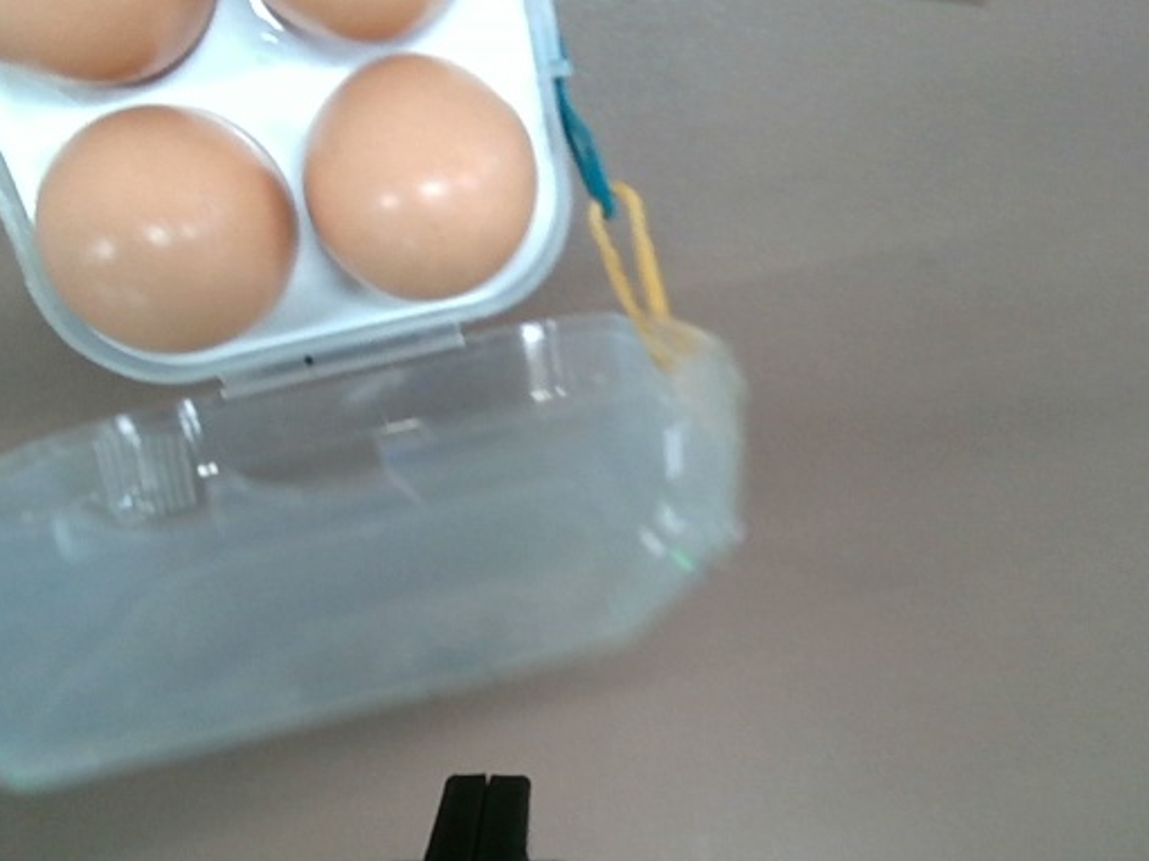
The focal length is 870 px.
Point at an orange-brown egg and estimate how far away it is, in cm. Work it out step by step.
Location: (419, 178)
Opposite edges: (316, 126), (525, 231)
Size in pixels = √((525 - 316)² + (231 - 126)²) = 234 px
True size ≈ 4.1 cm
Depth = focal length · true size / size in pixels = 870 · 4.1 / 234 = 15.2 cm
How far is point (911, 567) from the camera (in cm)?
26.0
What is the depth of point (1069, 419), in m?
0.25
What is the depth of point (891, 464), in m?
0.25
